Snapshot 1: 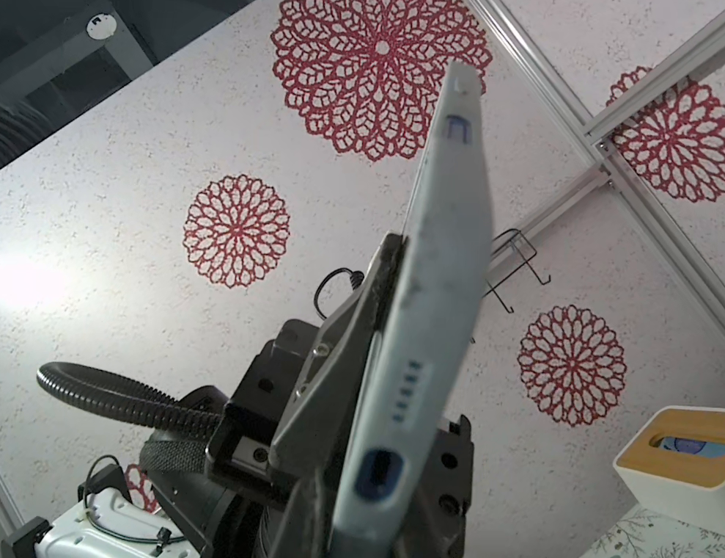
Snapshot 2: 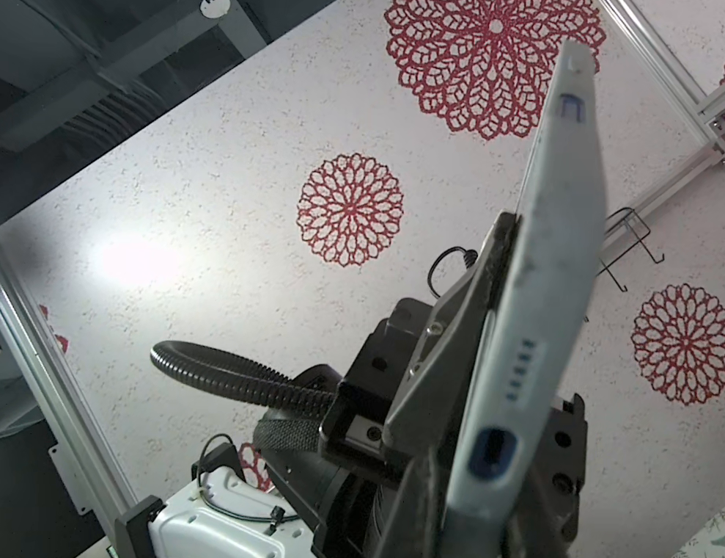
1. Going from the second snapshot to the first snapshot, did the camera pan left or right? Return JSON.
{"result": "right"}
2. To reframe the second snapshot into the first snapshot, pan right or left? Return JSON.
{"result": "right"}
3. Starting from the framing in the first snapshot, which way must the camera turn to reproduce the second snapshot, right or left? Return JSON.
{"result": "left"}
